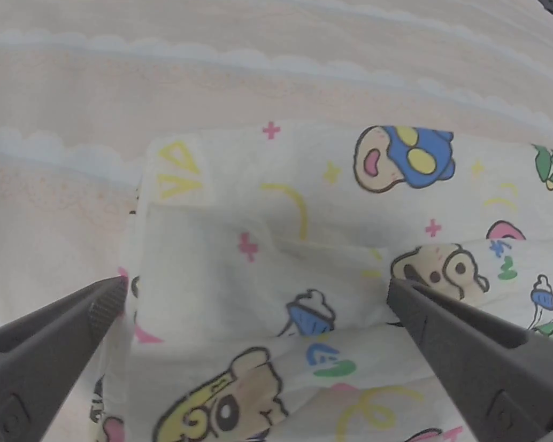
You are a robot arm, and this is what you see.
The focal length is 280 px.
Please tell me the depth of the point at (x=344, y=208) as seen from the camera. 102 mm
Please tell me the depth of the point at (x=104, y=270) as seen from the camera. 91 mm
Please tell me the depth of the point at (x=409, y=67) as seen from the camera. 147 mm
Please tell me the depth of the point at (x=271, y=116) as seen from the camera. 120 mm
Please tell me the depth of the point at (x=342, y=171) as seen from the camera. 101 mm
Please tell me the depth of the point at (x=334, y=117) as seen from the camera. 125 mm
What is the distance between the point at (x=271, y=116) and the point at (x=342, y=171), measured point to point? 44 mm
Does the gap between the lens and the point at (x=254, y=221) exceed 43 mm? yes
